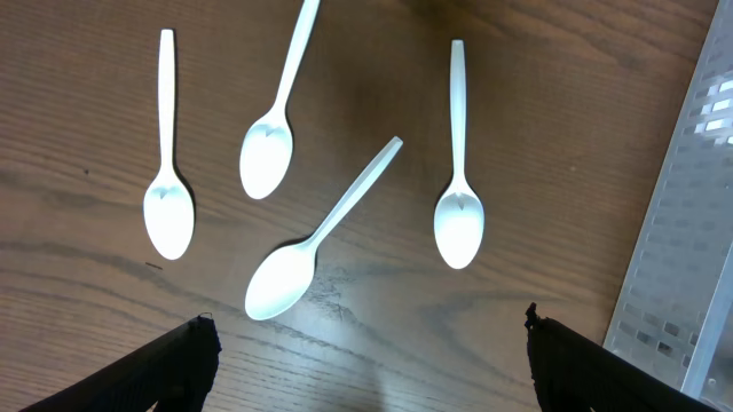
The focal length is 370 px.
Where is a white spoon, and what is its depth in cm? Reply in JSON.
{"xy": [459, 210], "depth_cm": 27.9}
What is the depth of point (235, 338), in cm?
28.6
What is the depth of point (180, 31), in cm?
27.3
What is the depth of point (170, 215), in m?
0.276
